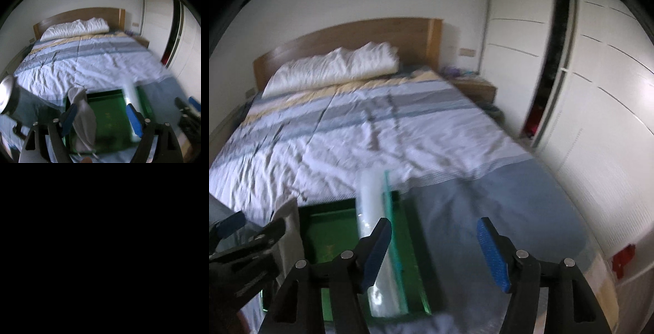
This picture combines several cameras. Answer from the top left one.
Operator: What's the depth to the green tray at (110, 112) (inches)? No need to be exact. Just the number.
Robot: 10
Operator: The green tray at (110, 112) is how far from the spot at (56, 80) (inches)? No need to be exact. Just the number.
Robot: 13
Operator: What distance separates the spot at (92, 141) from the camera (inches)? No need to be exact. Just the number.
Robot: 7
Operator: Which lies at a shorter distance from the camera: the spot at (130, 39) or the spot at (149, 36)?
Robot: spot at (130, 39)
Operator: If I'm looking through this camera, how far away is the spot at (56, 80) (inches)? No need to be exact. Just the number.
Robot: 15
